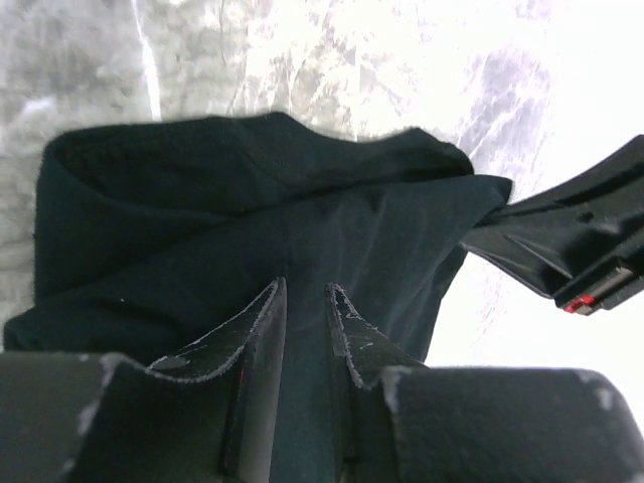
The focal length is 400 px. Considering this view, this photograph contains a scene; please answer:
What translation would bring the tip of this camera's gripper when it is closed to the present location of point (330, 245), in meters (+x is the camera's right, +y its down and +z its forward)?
(0.011, -0.017, 0.033)

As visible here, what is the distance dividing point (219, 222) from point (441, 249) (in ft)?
0.506

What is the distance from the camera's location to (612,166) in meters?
0.227

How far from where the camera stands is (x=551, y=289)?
265 millimetres

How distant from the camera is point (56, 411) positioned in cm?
3.1

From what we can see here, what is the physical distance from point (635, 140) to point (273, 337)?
24.3cm

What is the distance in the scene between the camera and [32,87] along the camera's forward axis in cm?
10.6

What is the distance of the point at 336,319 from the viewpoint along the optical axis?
0.105 meters

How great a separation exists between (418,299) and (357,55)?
0.593ft

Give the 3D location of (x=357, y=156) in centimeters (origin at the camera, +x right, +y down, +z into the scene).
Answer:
(2.0, -4.7, 21.1)

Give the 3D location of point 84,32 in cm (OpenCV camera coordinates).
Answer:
(-6.7, -6.0, 11.0)

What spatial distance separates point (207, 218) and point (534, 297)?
69.1 cm

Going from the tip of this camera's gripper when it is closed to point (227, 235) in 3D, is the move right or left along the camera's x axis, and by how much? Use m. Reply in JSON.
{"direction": "left", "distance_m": 0.029}

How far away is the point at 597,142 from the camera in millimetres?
582

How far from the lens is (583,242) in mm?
238

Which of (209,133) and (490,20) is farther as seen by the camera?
(490,20)

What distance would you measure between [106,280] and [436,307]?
0.882 ft

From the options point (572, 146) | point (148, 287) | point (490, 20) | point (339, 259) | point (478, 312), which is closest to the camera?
point (148, 287)

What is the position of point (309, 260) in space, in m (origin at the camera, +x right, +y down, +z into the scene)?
(-0.005, 0.007, 0.176)

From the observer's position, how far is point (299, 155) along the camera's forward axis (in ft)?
0.590

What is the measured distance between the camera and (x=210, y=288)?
0.142 meters

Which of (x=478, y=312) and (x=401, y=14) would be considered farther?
(x=478, y=312)

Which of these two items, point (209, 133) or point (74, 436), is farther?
point (209, 133)

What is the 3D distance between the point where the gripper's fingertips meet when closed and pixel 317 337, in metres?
0.068

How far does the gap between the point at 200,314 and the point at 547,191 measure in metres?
0.226

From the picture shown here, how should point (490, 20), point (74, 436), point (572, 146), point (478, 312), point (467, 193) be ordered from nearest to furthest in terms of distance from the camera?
point (74, 436) → point (467, 193) → point (490, 20) → point (478, 312) → point (572, 146)

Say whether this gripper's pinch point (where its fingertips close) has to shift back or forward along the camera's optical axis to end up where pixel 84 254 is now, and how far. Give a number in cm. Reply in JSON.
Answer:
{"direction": "back", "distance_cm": 2.8}
